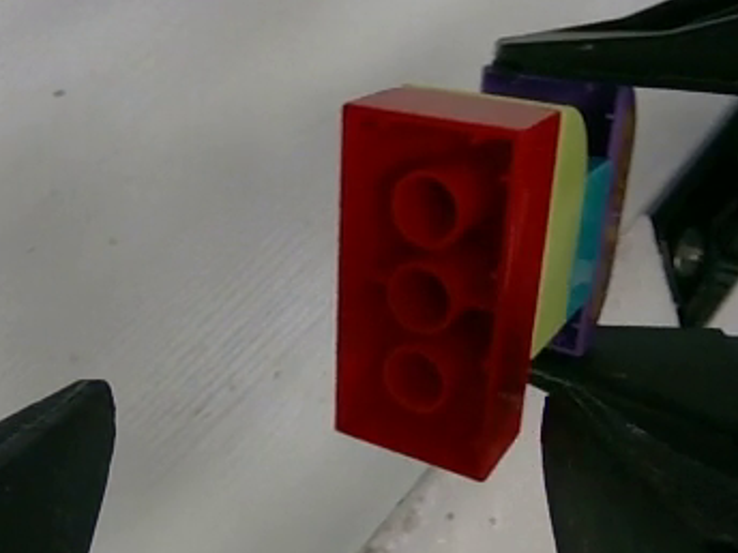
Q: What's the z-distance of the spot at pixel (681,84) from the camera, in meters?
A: 0.155 m or so.
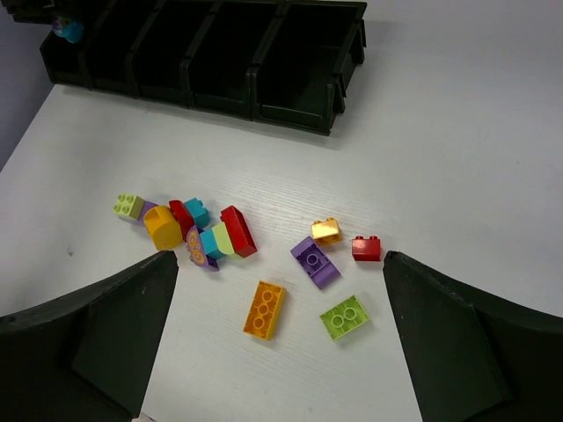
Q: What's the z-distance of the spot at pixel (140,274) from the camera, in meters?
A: 0.115 m or so.
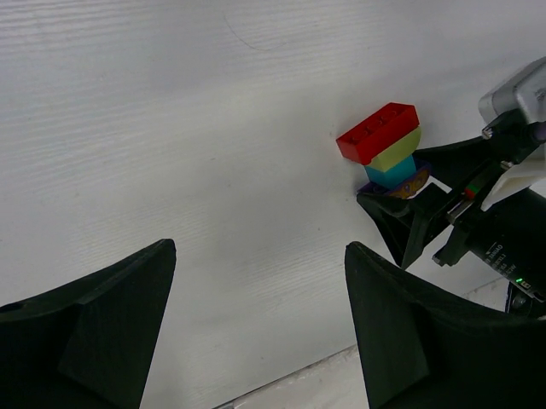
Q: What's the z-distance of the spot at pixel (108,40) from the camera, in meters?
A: 0.217 m or so.
